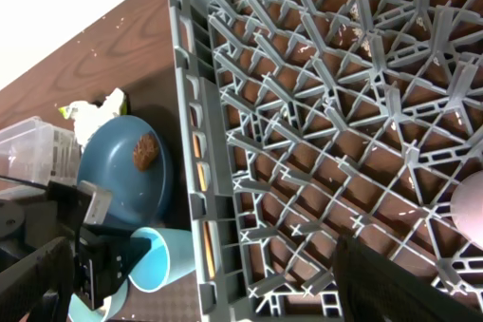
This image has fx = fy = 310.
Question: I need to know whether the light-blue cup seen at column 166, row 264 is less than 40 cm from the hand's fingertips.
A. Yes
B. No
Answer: A. Yes

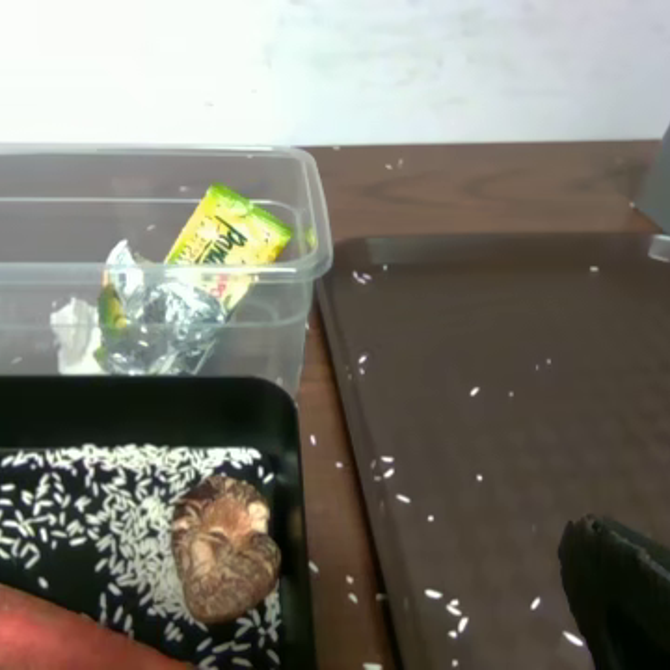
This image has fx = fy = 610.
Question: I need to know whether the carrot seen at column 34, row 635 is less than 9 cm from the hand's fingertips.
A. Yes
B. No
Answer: B. No

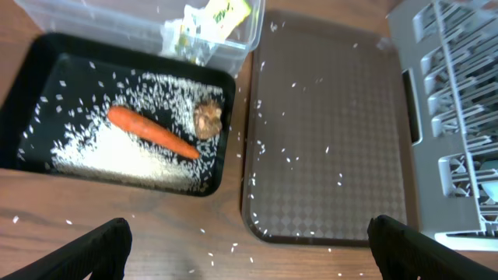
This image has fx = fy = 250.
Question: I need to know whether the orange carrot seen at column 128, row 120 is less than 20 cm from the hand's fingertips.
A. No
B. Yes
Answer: A. No

